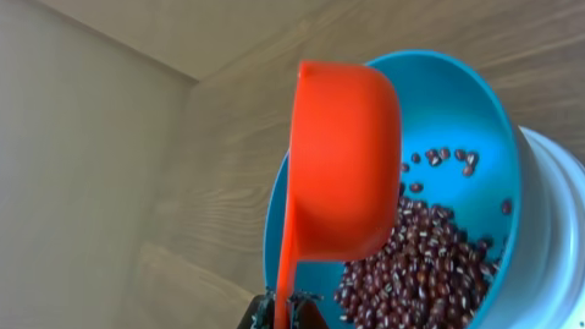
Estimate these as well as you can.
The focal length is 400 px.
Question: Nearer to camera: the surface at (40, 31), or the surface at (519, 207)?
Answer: surface at (519, 207)

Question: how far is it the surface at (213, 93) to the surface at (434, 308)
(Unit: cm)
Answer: 68.2

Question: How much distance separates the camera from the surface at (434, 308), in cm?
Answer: 20.1

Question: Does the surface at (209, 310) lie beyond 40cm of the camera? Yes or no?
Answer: yes

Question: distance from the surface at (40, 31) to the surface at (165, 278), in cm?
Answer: 55.8

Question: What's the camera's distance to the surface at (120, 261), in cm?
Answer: 88.8

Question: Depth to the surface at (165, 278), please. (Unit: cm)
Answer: 68.8

